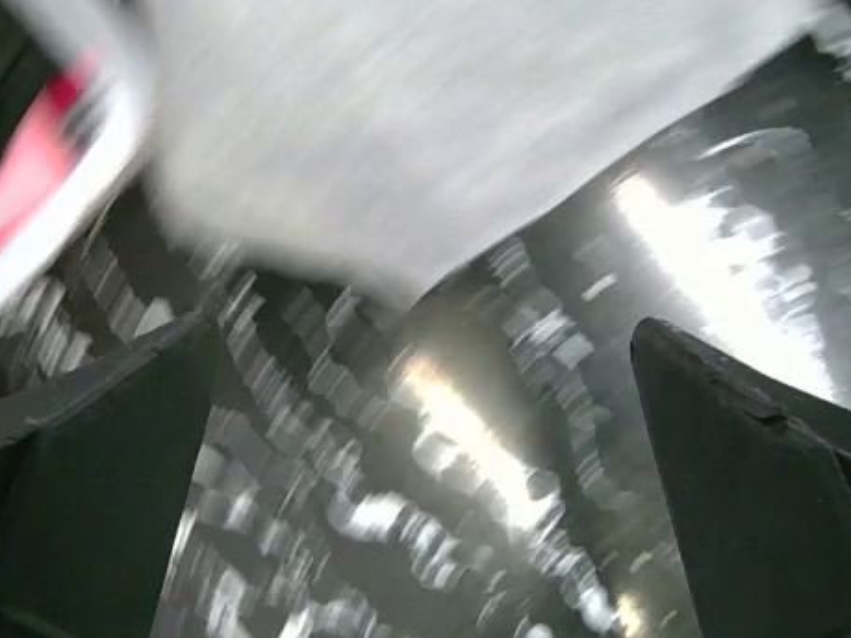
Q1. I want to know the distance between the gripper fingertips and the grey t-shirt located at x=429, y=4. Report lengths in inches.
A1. 9.2 inches, roughly.

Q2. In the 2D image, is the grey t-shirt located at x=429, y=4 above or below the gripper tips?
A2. In the 2D image, the grey t-shirt located at x=429, y=4 is above the gripper tips.

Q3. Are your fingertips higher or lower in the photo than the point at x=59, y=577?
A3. The fingertips are higher in the photo.

